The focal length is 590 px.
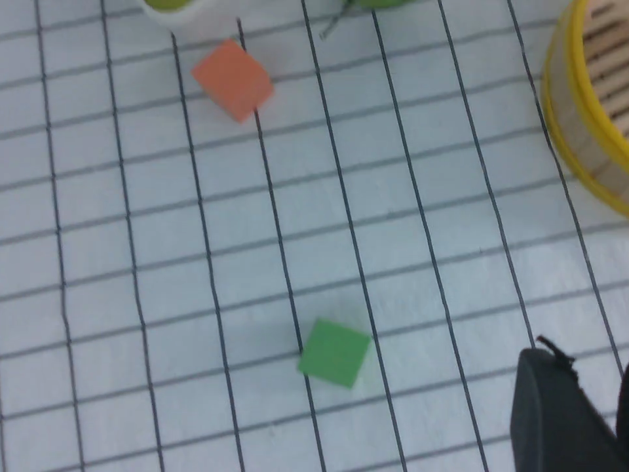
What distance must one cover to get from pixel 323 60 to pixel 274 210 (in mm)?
114

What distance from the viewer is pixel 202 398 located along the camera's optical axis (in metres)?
0.375

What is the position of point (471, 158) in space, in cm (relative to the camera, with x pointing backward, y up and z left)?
(-39.4, 5.2, -10.6)

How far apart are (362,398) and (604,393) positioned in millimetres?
150

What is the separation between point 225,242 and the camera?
1.304 ft

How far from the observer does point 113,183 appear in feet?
1.360

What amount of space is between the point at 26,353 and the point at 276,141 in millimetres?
210

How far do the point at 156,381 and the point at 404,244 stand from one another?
0.180 m

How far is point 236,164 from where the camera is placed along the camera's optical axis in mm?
409

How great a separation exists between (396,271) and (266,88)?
151 millimetres

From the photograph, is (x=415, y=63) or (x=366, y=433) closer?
(x=366, y=433)

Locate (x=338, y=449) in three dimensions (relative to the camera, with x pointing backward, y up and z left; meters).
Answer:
(-0.360, -0.130, -0.015)

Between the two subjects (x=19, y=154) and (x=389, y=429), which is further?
(x=19, y=154)

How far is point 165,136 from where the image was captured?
0.419 metres

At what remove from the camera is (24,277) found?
404mm

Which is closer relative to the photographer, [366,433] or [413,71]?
[366,433]

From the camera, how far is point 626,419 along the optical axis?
0.355 ft

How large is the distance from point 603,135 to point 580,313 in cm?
11.3

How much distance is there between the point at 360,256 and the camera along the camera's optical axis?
0.387 m

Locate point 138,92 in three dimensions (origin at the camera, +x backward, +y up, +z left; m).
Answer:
(-0.429, 0.100, 0.123)

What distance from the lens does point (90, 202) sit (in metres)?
0.413
